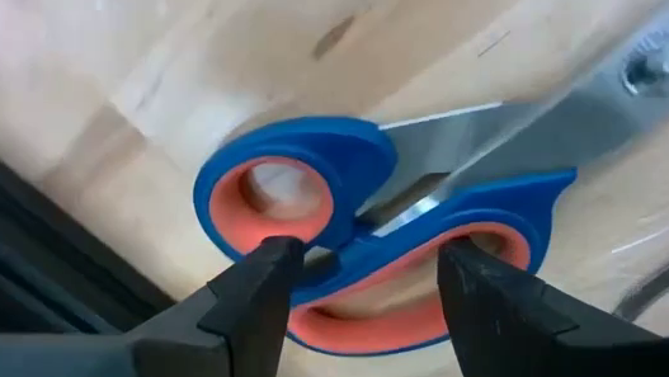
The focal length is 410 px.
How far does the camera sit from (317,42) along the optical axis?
0.09 metres

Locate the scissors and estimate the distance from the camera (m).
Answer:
(380,224), 0.102 m

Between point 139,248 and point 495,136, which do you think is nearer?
point 495,136

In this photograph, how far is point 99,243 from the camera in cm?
13.5

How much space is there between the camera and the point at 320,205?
103 mm

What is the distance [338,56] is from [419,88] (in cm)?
1.9

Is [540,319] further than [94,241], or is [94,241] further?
[94,241]

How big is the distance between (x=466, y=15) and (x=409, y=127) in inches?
0.99

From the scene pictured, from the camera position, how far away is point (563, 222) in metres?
0.10

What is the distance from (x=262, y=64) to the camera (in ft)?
0.31

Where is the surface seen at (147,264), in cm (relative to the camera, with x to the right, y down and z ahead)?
(-6.3, 2.6, 13.7)

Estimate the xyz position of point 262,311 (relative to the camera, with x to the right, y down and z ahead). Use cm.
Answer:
(-1.3, 2.2, 7.3)

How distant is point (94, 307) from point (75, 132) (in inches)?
2.57

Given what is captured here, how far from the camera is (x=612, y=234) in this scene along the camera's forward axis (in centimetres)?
10.5

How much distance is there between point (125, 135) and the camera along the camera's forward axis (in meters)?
0.11

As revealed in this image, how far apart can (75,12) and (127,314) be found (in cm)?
10.1

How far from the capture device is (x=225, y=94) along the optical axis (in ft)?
0.33
